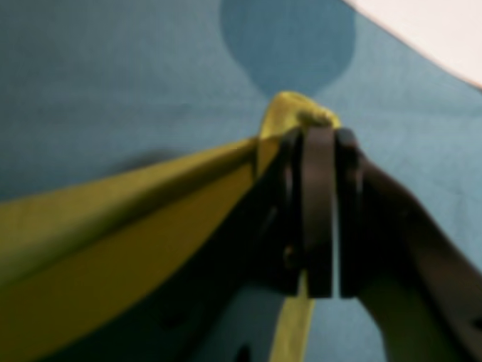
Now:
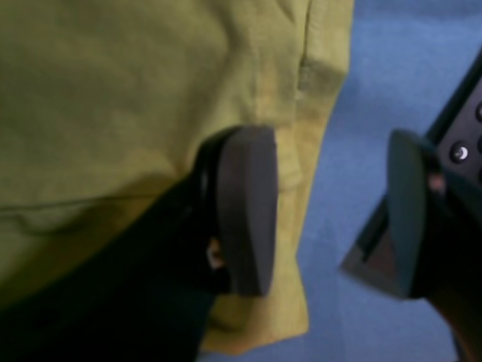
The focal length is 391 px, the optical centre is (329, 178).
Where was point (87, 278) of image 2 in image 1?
on the gripper
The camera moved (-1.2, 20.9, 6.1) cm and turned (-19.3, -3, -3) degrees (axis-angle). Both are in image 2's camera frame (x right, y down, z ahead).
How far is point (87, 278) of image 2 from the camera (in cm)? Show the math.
Same point in image 1: it moves with the camera, so can't triangulate
Depth ≈ 6.4 cm
